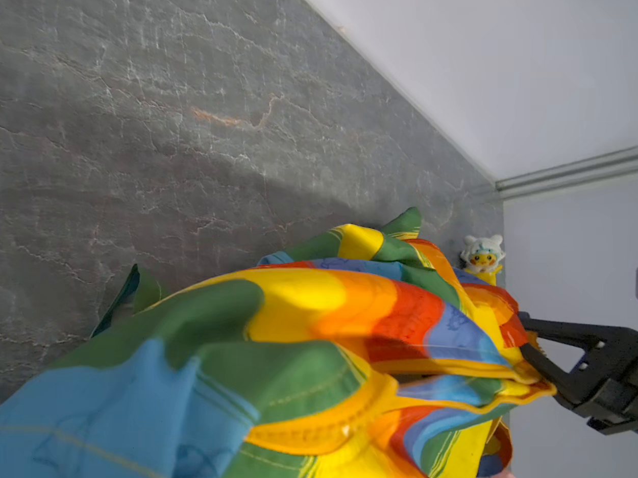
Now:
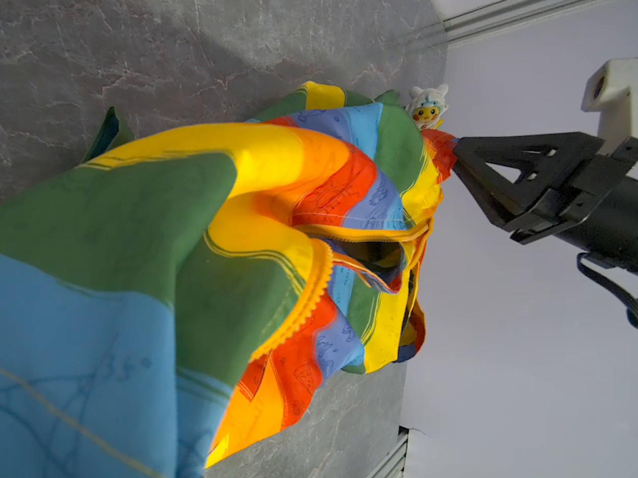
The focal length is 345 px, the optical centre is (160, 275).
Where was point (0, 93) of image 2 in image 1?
[136, 229]
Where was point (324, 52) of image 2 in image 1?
[371, 208]
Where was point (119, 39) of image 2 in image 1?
[211, 199]
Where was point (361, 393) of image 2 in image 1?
out of view
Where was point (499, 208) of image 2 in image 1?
moved
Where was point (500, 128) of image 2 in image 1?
[577, 277]
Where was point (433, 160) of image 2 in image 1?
[483, 299]
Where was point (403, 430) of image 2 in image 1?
out of view
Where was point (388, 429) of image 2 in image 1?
out of view
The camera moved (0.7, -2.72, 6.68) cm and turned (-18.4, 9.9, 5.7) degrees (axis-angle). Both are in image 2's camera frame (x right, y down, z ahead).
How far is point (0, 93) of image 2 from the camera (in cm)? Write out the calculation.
In image 1: (136, 229)
Lens distortion: small, but non-square pixels can throw off triangulation
Estimated depth ≈ 15.7 cm
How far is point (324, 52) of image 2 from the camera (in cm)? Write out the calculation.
In image 1: (371, 208)
Lens distortion: small, but non-square pixels can throw off triangulation
Estimated depth ≈ 33.3 cm
